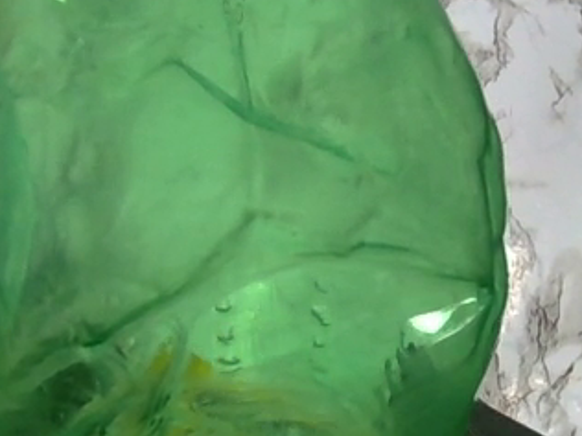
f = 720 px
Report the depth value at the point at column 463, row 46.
413 mm
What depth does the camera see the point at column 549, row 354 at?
322 mm
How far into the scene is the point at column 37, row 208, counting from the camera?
76 mm
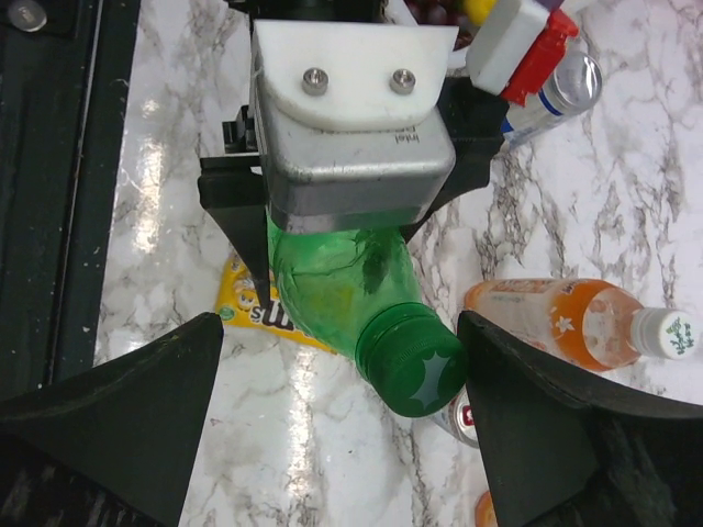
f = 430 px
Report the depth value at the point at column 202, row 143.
410 mm
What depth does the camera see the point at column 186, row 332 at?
123 mm
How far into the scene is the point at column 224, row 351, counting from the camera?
404 mm
